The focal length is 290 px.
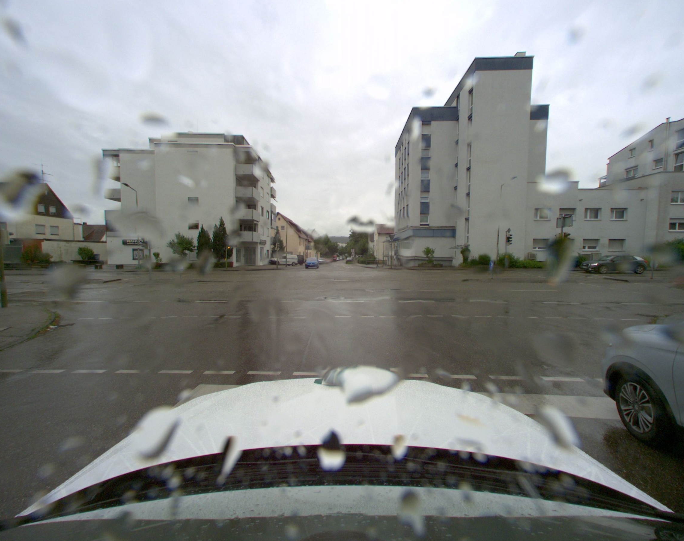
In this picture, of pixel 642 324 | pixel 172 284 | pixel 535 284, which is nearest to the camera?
pixel 642 324

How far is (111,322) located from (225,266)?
25.8 m

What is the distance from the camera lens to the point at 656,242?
30930mm

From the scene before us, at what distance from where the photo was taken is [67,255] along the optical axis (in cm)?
3719

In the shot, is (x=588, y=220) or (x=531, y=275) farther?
(x=588, y=220)

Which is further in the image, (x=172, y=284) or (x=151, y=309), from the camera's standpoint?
(x=172, y=284)

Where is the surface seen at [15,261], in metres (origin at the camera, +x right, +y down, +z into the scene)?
(-37.31, -1.03, 32.23)

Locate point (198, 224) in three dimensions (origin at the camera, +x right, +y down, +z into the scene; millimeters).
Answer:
(-17484, -5500, 34763)

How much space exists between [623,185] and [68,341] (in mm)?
49110

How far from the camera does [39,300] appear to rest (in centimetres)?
1334

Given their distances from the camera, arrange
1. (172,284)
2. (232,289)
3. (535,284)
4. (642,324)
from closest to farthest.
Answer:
1. (642,324)
2. (232,289)
3. (535,284)
4. (172,284)

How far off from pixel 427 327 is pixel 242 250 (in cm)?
3568

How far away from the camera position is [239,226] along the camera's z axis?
1483 inches

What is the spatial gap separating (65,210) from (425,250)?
4943 cm

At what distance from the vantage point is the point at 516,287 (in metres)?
16.5

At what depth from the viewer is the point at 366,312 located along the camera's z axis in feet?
31.8

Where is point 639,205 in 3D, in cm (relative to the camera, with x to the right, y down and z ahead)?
(3151, -684, 3173)

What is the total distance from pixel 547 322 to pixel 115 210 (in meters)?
46.2

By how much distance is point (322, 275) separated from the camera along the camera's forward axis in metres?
23.8

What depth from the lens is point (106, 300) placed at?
13.2 m

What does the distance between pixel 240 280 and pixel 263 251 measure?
23.1 meters

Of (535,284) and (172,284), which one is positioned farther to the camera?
(172,284)

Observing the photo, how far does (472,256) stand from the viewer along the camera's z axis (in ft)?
105
